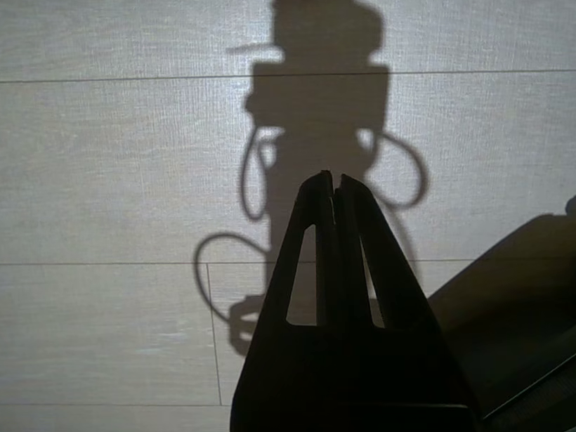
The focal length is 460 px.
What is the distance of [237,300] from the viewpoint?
52.0cm

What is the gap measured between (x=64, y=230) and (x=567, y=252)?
1.783 feet

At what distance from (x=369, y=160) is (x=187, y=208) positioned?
7.65 inches

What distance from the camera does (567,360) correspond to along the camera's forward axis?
1.028 ft

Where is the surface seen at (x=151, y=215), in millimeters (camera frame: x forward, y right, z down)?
(489, -145, -1)

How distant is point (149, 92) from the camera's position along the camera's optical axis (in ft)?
1.463

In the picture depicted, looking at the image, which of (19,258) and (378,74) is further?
(19,258)

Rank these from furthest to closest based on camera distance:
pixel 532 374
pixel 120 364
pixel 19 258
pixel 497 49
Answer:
pixel 120 364 > pixel 19 258 > pixel 497 49 > pixel 532 374

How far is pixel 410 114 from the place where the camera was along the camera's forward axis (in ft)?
1.459

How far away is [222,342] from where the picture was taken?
0.542 metres

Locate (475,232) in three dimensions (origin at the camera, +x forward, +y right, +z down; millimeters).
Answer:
(483, 199, 17)

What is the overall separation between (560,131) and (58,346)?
605 mm

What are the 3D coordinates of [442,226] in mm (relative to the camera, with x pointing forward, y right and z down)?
(482, 163, 11)

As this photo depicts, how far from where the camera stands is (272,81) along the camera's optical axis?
439 mm

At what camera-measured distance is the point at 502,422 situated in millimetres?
320

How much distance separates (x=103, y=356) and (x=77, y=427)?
0.125m

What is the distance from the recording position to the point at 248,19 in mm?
421

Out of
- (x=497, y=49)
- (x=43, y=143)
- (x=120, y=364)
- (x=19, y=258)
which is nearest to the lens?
(x=497, y=49)

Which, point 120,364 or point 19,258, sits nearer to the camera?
point 19,258

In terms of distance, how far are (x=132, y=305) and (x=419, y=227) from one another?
1.093 ft

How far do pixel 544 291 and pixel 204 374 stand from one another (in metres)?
0.403

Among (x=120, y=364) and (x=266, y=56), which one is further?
(x=120, y=364)

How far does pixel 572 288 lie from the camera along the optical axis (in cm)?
49.8
